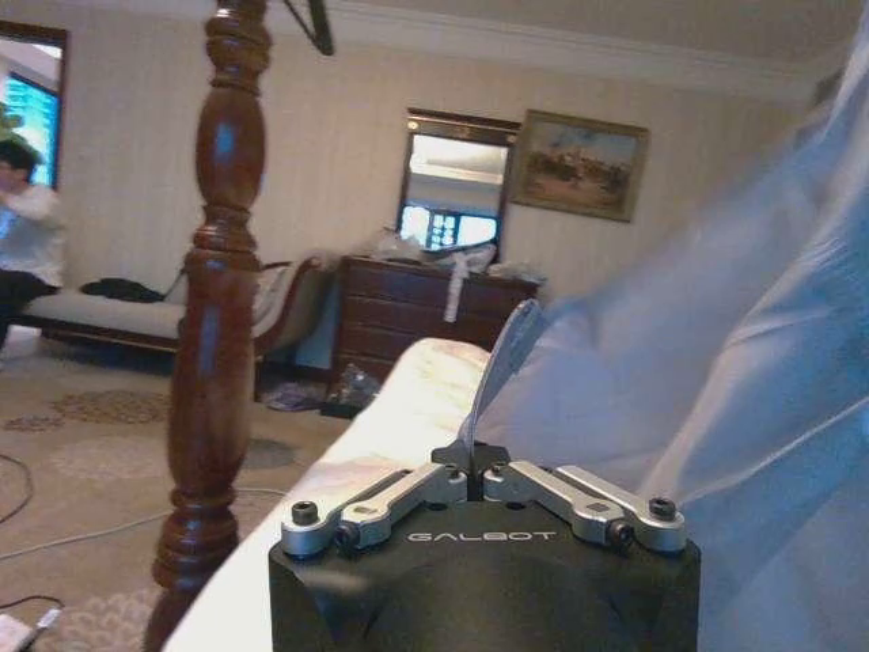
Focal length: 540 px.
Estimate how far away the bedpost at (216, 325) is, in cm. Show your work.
Real size ≈ 7.5 cm
Edge pixels: (184, 323), (250, 329)
Size in the image = √((250 - 184)² + (329 - 323)²) = 66 px
Distance = focal length · real size / size in the image = 540 · 7.5 / 66 = 61.4 cm
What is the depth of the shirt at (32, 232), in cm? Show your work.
Real size ≈ 49.2 cm
Edge pixels: (32, 185), (32, 273)
Size in the image = 273 - 185 = 88 px
Distance = focal length · real size / size in the image = 540 · 49.2 / 88 = 301.9 cm
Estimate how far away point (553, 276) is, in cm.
360.3
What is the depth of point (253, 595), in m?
0.34
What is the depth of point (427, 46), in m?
3.50
